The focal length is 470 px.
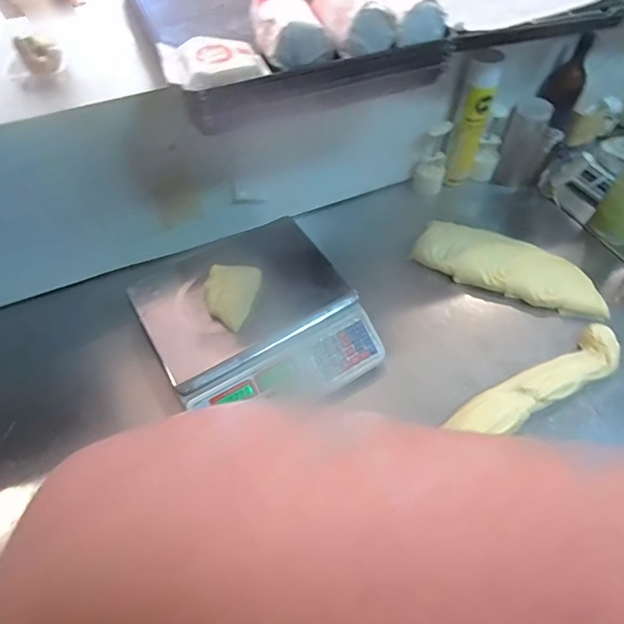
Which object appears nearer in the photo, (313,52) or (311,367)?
(313,52)

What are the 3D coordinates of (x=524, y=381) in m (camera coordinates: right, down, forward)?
(0.353, 0.115, 0.780)

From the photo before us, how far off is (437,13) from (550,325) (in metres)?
0.58

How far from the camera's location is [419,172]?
108.6cm

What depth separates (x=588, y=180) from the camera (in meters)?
1.11

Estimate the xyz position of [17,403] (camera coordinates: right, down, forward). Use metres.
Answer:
(-0.655, 0.204, 1.044)

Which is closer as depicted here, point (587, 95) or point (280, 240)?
point (280, 240)

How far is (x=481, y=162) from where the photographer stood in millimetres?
1133

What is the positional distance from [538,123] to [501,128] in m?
0.08

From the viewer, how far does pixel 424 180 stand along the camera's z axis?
110.2cm

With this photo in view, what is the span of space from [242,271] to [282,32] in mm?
363

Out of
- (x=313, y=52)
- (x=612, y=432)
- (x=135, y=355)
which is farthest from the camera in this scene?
(x=135, y=355)

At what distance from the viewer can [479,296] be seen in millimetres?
943

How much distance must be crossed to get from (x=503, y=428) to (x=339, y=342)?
0.975ft

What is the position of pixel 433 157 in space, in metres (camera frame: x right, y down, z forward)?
(0.276, -0.350, 1.064)

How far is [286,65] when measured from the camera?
62.3 centimetres

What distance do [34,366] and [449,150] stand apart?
1.07 metres

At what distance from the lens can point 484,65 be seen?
0.91 meters

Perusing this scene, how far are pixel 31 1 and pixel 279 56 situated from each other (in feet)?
6.00

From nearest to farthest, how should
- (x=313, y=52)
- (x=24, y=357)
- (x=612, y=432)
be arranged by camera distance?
1. (x=313, y=52)
2. (x=612, y=432)
3. (x=24, y=357)

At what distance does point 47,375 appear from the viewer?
3.603ft

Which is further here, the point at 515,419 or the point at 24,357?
the point at 24,357

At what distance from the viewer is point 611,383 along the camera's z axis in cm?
81.6
